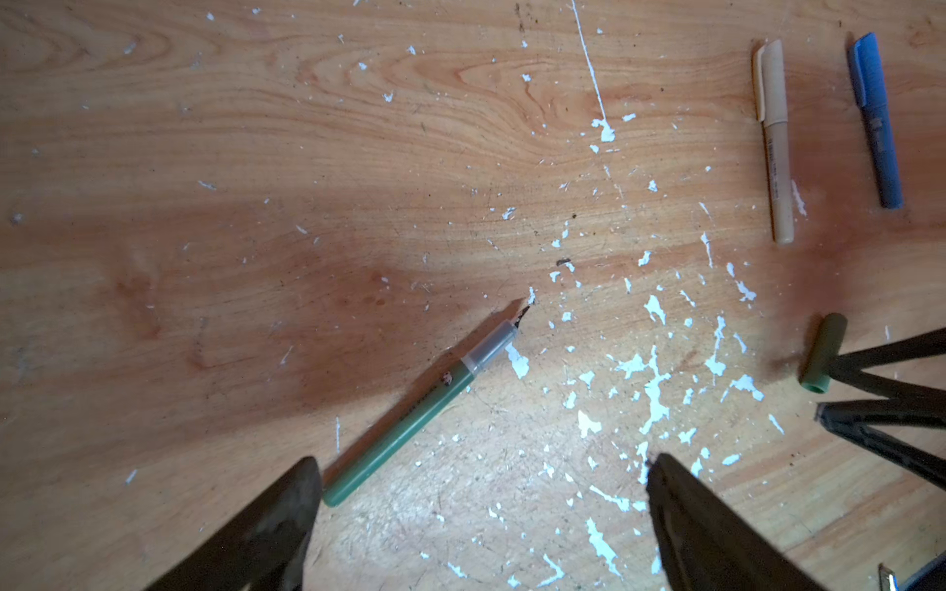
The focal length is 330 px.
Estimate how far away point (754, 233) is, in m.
0.237
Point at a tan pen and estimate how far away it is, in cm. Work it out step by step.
Position in the image: (776, 152)
Opposite edges: (766, 42), (782, 244)
Apparent size = √((782 − 766)² + (244 − 42)²) = 203 px
True size ≈ 13.8 cm
Depth = focal length × true size ÷ apparent size = 330 × 13.8 ÷ 203 = 22.4 cm
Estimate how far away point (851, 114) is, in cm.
28.0
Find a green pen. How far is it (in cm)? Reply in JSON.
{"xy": [409, 425], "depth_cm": 15.1}
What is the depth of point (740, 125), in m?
0.240
